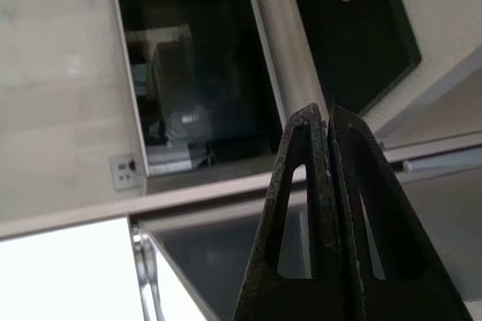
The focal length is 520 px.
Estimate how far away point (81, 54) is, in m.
1.403
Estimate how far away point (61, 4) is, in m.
1.438
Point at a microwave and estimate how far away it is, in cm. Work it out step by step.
Pixel: (210, 116)
Edge pixels: (126, 59), (265, 35)
Size in pixels = √((265 - 126)² + (59 - 35)²) = 141 px
True size ≈ 26.7 cm
Distance from the camera = focal length × true size / size in pixels = 520 × 26.7 / 141 = 98.5 cm
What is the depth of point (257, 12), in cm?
101.8
